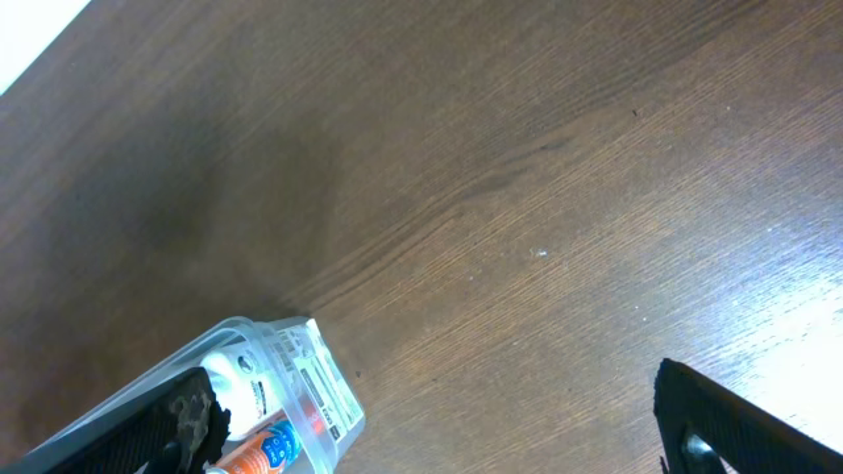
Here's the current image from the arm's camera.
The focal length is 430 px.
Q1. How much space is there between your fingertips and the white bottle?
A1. ~23.6cm

